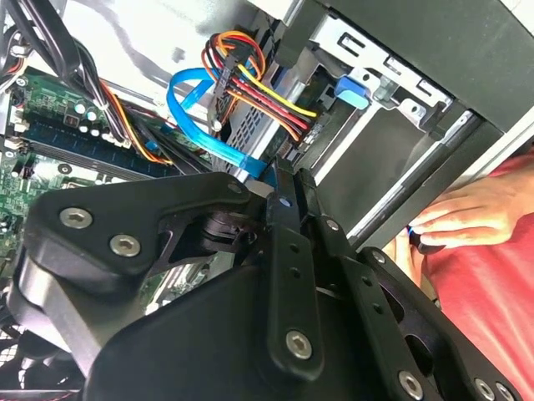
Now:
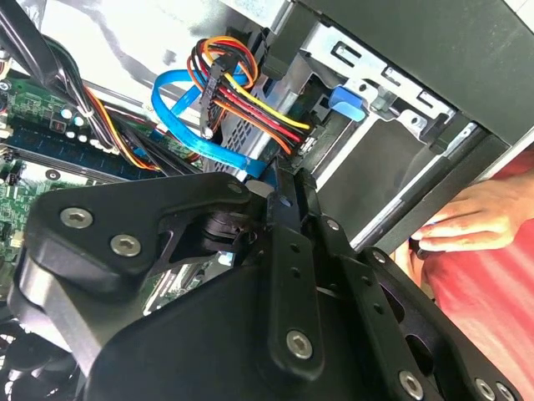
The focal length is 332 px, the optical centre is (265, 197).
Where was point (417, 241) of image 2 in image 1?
[418, 235]
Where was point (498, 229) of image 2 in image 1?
[497, 225]
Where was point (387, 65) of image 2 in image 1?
[389, 55]
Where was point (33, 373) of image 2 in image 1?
[45, 362]
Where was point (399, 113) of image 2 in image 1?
[399, 102]
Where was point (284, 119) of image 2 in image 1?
[293, 107]
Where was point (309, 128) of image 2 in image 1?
[316, 115]
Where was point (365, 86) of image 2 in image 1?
[368, 76]
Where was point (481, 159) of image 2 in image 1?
[477, 145]
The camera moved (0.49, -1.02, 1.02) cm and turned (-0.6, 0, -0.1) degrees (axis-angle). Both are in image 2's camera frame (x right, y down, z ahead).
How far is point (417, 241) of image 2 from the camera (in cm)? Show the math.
Match in image 1: (418, 235)
Lens distortion: small
Without the rotation = (418, 235) rotated by (0.6, 0, 0.1) degrees = (418, 232)
Parallax in y = 232 - 241 = -9 px, too small to triangulate
Depth by eye ~ 45.7 cm
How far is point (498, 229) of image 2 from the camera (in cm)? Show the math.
Match in image 1: (497, 225)
Lens distortion: small
Without the rotation = (497, 225) rotated by (0.6, 0, 0.1) degrees = (497, 222)
Parallax in y = 222 - 229 = -7 px, too small to triangulate
Depth by eye ~ 40.9 cm
